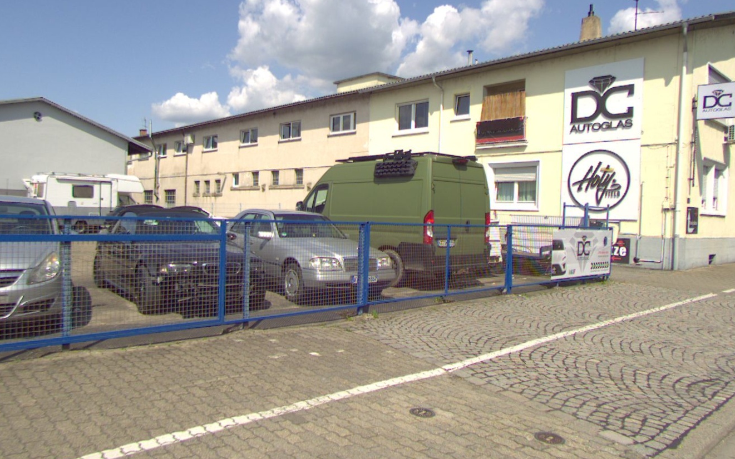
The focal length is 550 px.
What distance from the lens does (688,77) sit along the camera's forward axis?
17.8m

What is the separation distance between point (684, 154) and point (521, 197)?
5591 millimetres

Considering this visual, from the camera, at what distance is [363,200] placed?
11518mm

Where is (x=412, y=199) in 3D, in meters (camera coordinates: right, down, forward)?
(0.82, -0.54, 10.57)

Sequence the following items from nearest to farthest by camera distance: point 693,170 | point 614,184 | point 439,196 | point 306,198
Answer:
point 439,196, point 306,198, point 693,170, point 614,184

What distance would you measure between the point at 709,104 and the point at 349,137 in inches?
590

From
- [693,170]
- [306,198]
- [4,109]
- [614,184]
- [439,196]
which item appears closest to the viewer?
[439,196]

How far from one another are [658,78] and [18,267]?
19038 mm

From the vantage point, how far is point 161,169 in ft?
137

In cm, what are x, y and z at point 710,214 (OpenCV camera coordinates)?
(1108, -48, 1941)

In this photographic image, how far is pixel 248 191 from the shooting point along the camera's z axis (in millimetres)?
33795

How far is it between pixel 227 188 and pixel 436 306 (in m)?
28.8

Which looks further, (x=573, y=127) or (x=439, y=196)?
(x=573, y=127)

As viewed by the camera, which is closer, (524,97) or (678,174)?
(678,174)

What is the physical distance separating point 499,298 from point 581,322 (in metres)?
1.93

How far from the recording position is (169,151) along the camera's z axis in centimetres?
4102

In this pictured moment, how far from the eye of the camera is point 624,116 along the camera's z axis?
19.0 metres

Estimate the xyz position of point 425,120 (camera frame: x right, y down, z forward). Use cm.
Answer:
(256, -469, 2519)

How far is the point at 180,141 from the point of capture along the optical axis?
4036 centimetres

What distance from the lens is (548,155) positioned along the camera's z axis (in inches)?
819

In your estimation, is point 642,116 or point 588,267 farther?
point 642,116

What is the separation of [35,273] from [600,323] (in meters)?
7.23

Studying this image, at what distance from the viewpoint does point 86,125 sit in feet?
103
